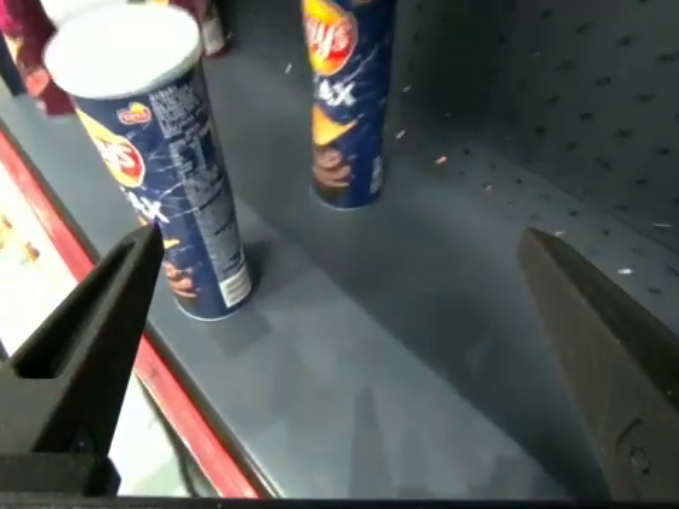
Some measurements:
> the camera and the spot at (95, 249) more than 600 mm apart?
no
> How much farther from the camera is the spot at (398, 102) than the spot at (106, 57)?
258 mm
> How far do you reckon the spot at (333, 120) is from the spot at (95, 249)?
247 mm
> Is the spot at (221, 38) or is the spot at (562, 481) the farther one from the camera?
the spot at (221, 38)
